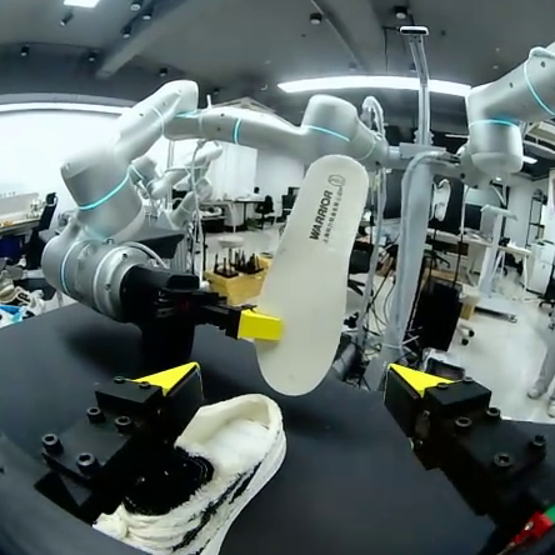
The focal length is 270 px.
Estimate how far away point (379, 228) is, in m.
1.08
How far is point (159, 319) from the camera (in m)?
0.23
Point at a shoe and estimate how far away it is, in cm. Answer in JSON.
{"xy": [205, 476], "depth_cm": 10.4}
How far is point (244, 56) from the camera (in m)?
3.10
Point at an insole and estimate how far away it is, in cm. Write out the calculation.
Pixel: (310, 274)
Edge pixels: (269, 266), (346, 281)
Span in pixels = √((346 − 269)² + (281 − 266)²) = 78 px
True span ≈ 7.6 cm
Depth = focal length × true span ÷ span in pixels = 270 × 7.6 ÷ 78 = 26.3 cm
